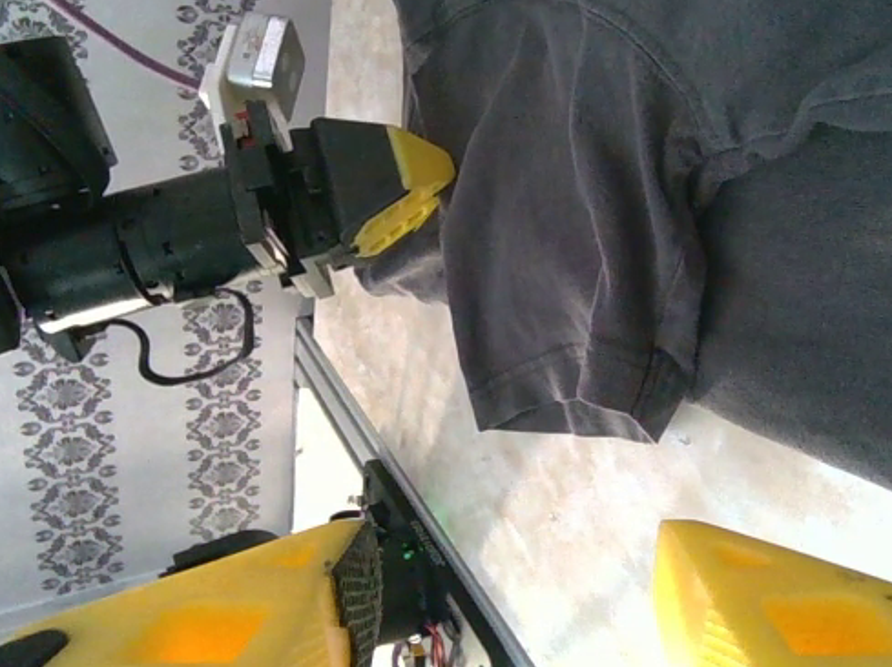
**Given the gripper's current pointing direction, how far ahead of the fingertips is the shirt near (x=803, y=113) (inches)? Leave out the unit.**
5.0

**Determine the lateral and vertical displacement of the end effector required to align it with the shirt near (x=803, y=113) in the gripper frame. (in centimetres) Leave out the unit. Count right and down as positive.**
(7.9, -3.0)

